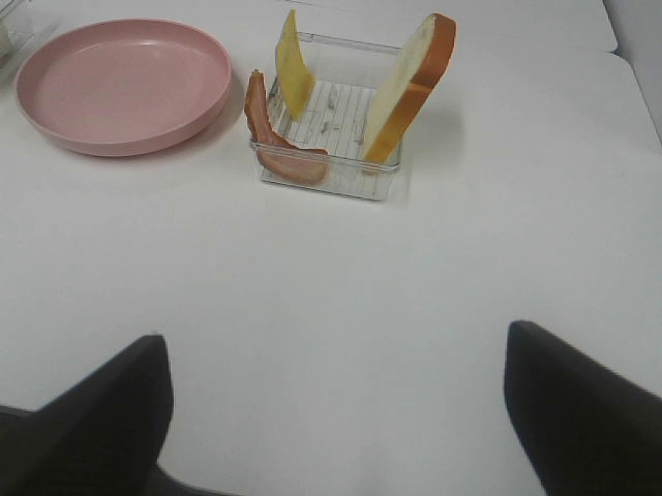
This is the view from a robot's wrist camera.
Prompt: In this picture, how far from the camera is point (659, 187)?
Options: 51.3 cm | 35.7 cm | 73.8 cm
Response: 51.3 cm

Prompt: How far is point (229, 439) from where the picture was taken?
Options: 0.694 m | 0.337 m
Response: 0.337 m

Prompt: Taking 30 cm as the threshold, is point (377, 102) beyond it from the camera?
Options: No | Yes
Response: Yes

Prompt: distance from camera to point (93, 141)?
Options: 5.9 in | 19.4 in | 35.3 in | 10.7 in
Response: 19.4 in

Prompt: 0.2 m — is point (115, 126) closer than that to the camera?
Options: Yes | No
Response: No

